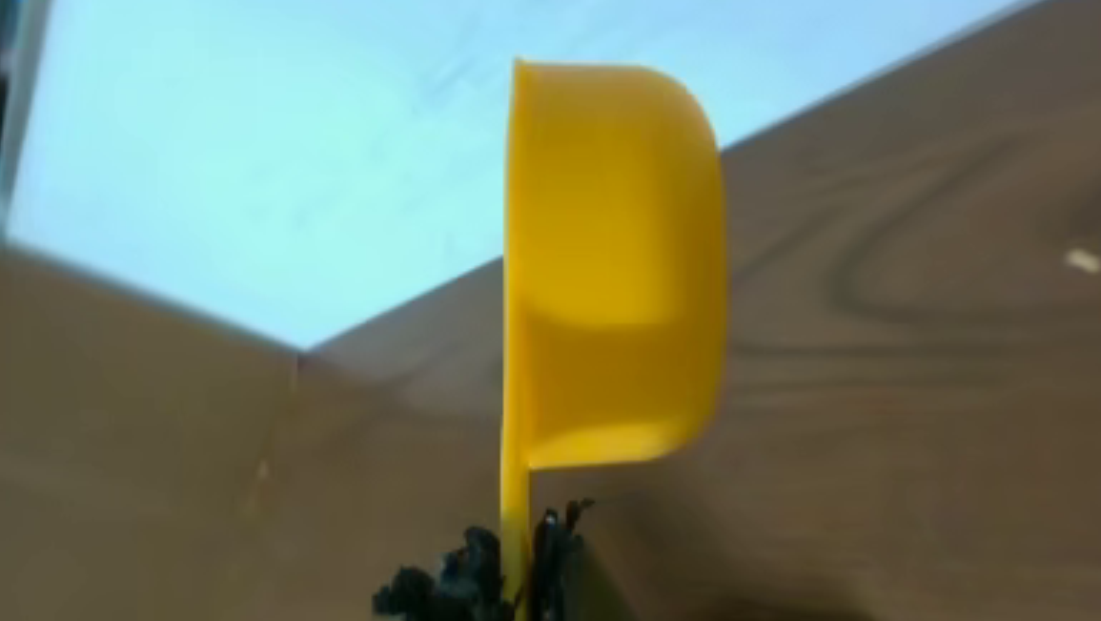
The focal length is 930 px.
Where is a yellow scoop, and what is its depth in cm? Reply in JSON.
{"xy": [613, 233], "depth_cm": 11.9}
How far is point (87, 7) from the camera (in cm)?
55.8
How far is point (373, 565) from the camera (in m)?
0.71
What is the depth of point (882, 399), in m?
0.36
